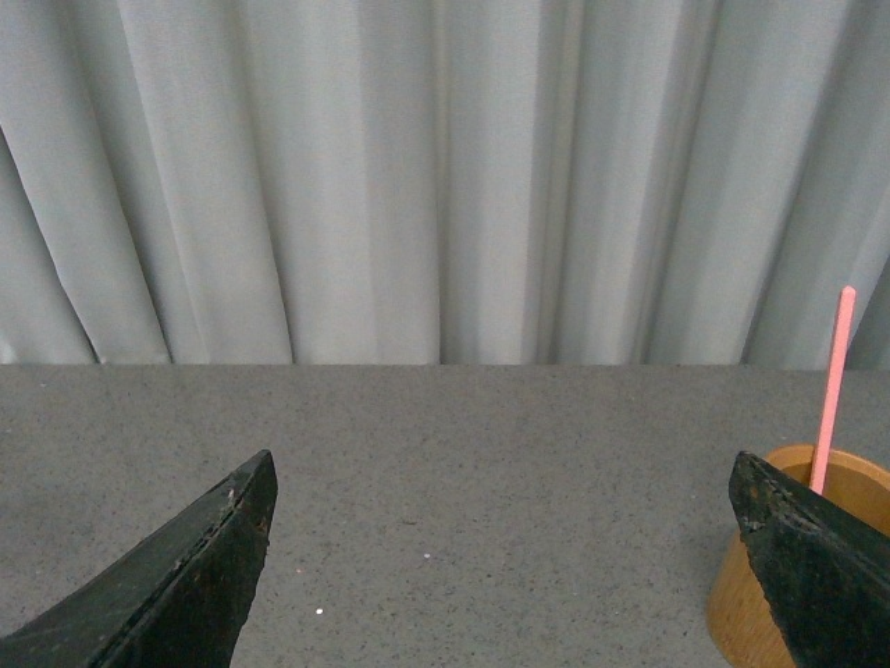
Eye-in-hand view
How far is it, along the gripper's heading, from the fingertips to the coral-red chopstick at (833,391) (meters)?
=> 0.180 meters
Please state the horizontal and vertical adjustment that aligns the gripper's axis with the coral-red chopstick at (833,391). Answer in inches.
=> right 8.3 inches, down 4.4 inches
